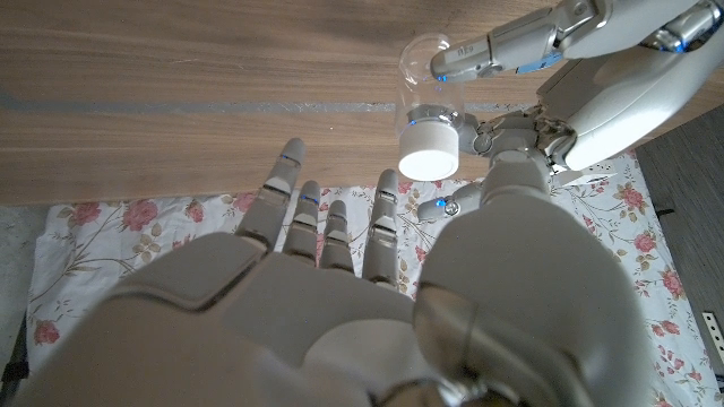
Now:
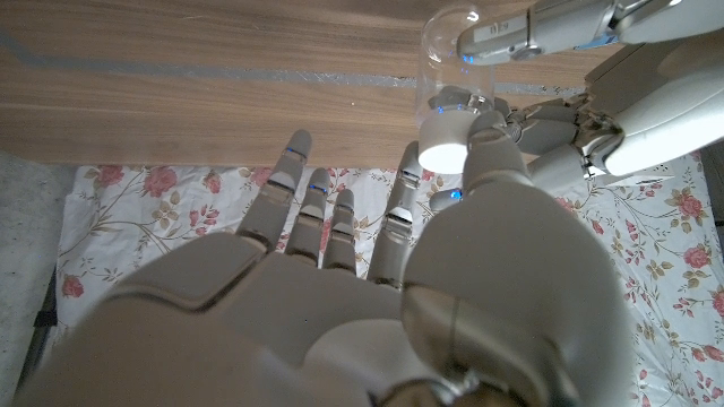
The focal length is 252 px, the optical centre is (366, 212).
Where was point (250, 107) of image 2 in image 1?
[234, 137]
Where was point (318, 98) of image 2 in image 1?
[299, 125]
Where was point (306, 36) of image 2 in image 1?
[287, 73]
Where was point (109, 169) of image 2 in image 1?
[84, 206]
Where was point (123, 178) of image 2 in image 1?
[101, 214]
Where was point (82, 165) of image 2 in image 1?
[54, 205]
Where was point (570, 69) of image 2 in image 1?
[516, 89]
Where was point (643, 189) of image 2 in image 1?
[593, 186]
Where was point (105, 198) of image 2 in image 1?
[82, 236]
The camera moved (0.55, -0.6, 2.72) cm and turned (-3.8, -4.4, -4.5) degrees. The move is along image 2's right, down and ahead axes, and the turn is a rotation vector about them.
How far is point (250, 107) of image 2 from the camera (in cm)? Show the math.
In image 1: (234, 137)
Lens distortion: small, but non-square pixels can throw off triangulation
Depth ≈ 36.8 cm
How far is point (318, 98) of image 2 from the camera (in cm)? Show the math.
In image 1: (299, 125)
Lens distortion: small, but non-square pixels can throw off triangulation
Depth ≈ 36.2 cm
